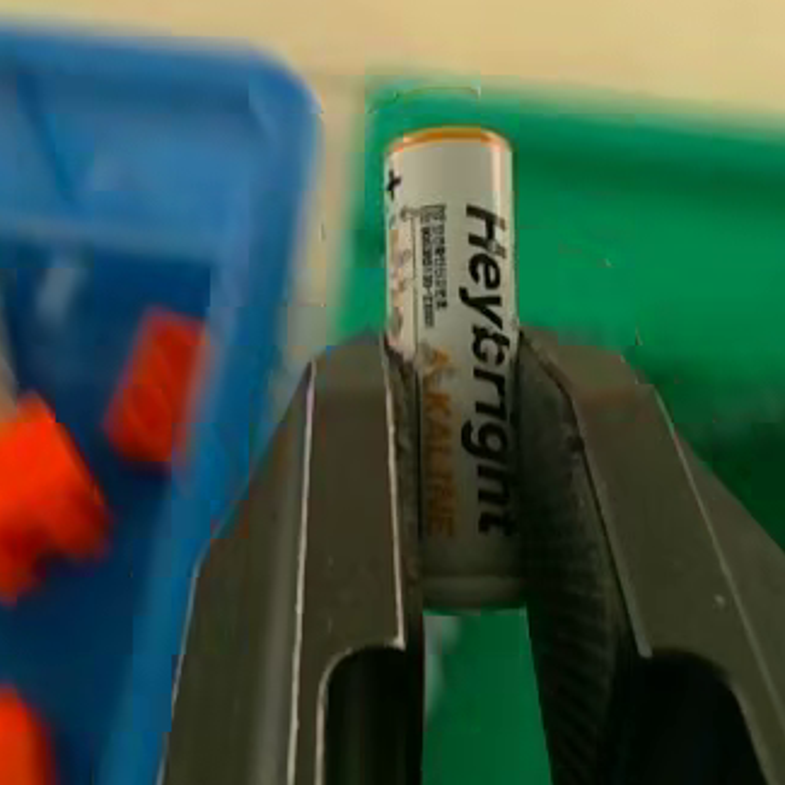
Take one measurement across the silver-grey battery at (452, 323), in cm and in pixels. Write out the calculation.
Physical size ≈ 4.9 cm
Edge pixels: (449, 128), (457, 609)
Size in pixels = √((457 - 449)² + (609 - 128)²) = 481 px
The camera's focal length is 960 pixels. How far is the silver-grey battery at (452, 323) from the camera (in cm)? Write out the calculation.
Depth = focal length × physical size / size in pixels = 960 × 4.9 / 481 = 9.8 cm
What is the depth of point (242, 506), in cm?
6.8
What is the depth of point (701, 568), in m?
0.060
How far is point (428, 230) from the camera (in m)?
0.097
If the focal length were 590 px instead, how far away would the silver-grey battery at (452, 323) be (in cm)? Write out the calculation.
Depth = focal length × physical size / size in pixels = 590 × 4.9 / 481 = 6.0 cm
